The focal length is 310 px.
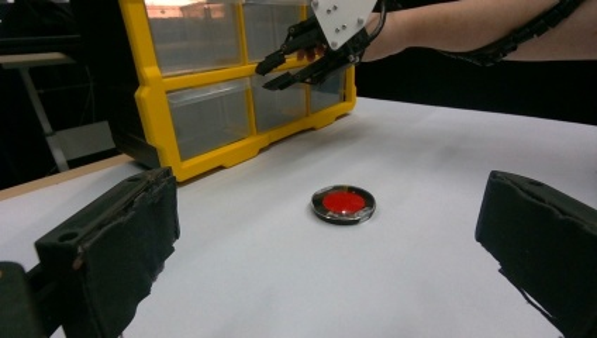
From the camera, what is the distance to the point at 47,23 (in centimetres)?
105.8

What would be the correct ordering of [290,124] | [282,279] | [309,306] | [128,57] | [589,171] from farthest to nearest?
1. [290,124]
2. [589,171]
3. [128,57]
4. [282,279]
5. [309,306]

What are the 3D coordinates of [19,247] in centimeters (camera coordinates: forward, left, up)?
(26.4, 24.3, -6.8)

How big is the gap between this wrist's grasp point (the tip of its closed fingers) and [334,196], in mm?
195

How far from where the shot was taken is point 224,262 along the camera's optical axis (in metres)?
0.236

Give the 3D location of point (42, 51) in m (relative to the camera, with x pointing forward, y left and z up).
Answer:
(0.923, 0.778, 0.359)

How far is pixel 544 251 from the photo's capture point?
6.9 cm

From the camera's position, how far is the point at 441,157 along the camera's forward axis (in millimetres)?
399

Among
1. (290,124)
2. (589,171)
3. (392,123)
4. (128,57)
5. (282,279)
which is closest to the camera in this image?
(282,279)

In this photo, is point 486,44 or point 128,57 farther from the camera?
point 486,44

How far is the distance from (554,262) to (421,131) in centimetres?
45.7

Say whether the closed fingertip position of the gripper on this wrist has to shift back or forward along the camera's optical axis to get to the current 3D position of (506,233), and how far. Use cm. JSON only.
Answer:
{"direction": "back", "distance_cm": 3.2}

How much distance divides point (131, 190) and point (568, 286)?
0.340 feet

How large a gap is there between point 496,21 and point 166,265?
1.399 ft

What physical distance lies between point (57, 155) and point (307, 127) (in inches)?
58.45

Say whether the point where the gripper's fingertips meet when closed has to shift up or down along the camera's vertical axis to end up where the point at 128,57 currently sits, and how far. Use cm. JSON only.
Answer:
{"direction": "up", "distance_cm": 11.3}

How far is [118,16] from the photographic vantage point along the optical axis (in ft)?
0.939

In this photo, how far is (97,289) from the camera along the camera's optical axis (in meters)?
0.063

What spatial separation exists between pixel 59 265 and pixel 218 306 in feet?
0.514

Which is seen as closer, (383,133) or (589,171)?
(589,171)

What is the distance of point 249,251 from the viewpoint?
247mm

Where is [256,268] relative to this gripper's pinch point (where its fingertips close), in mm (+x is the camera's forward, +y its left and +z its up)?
(118, 41, -72)

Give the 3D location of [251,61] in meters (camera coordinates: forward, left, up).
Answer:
(0.402, 0.062, 0.142)

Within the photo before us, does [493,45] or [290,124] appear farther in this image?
[290,124]

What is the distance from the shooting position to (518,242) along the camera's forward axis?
76mm

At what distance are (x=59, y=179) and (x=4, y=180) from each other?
4.313 ft

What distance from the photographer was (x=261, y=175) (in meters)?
0.374
